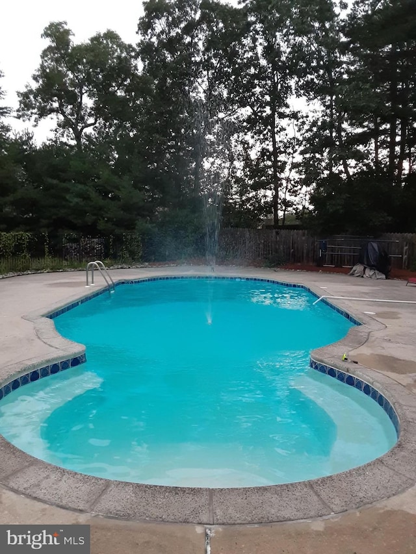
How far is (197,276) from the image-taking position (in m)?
11.9

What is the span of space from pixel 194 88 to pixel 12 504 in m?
17.4

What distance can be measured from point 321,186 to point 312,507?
13.6 m

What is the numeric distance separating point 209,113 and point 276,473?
16688mm

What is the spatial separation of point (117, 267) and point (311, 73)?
10478mm

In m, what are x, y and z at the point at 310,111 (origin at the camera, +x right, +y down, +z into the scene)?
(4.10, -6.64, 16.30)

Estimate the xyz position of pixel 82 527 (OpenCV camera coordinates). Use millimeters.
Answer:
(-555, 1114, 1807)

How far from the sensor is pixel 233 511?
1.93 m

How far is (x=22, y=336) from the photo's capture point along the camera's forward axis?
5051mm

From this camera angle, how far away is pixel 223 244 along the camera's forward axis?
54.0ft

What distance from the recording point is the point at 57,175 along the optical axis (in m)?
16.7

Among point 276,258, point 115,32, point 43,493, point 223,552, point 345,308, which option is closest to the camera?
point 223,552

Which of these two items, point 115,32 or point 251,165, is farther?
point 115,32

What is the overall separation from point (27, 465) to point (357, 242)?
44.5 ft

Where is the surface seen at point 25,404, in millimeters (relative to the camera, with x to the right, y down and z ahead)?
(-1663, 1164, 3699)

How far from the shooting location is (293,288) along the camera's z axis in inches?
400

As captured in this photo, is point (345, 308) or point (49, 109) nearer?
point (345, 308)

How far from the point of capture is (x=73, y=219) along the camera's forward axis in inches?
632

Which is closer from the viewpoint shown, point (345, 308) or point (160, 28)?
point (345, 308)

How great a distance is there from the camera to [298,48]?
15.1 m

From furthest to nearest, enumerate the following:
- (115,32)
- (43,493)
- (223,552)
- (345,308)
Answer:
(115,32), (345,308), (43,493), (223,552)

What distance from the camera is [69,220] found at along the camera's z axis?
1672 cm

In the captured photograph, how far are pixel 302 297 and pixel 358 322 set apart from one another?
295 centimetres
